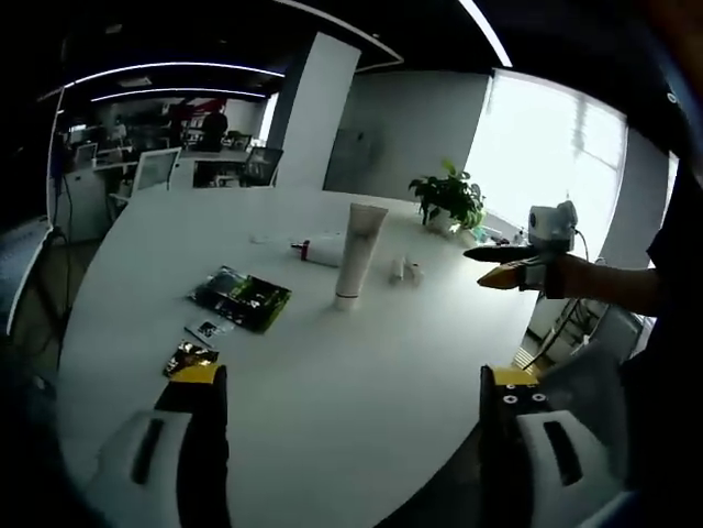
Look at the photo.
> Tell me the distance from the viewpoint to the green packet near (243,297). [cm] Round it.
Approx. 35cm
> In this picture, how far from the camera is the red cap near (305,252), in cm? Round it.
Approx. 51cm
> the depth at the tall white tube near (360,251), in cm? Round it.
Approx. 35cm
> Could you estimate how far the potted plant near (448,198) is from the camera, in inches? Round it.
Approx. 40in
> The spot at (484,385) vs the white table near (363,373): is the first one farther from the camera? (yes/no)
No
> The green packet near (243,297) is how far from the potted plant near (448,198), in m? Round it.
Approx. 0.97m
